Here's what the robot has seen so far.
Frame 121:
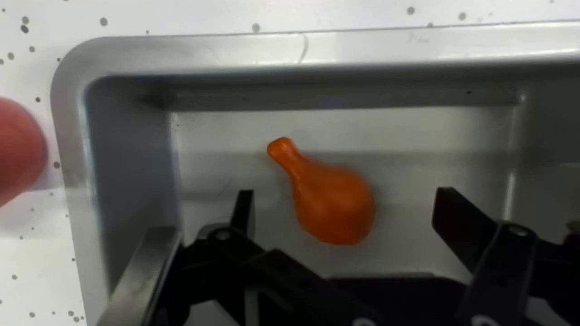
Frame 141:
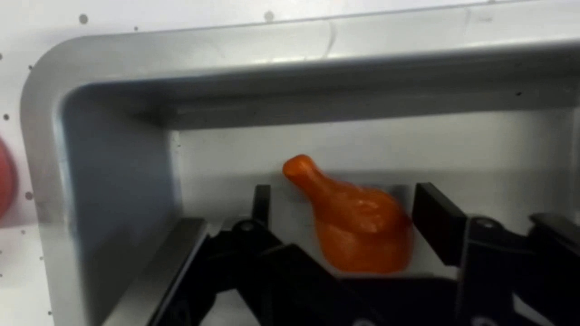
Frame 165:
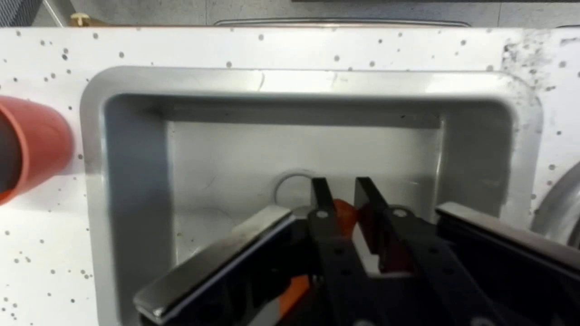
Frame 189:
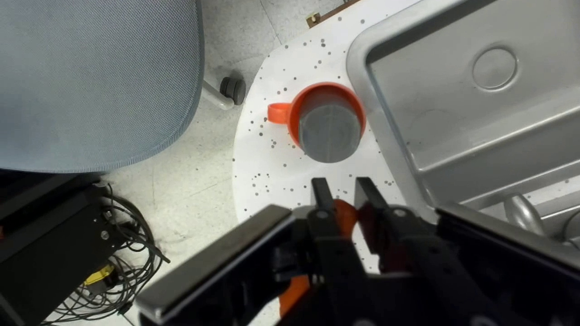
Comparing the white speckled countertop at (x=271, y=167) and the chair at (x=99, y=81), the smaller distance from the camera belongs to the white speckled countertop.
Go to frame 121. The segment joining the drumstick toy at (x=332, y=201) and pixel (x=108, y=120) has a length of 11.5 centimetres.
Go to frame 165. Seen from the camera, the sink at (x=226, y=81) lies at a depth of 17.7 centimetres.
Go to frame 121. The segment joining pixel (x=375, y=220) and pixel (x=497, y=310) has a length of 13.0 centimetres.
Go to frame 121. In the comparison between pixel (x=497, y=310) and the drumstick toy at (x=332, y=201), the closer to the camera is pixel (x=497, y=310).
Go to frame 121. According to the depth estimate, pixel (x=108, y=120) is 15.7 centimetres from the camera.
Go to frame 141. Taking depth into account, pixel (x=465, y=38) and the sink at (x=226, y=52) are 7.4 centimetres apart.
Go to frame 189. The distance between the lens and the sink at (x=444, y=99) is 32.6 centimetres.
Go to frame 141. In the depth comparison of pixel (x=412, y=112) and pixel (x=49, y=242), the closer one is pixel (x=49, y=242).
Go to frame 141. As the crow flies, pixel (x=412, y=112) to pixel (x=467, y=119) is 2.6 centimetres.
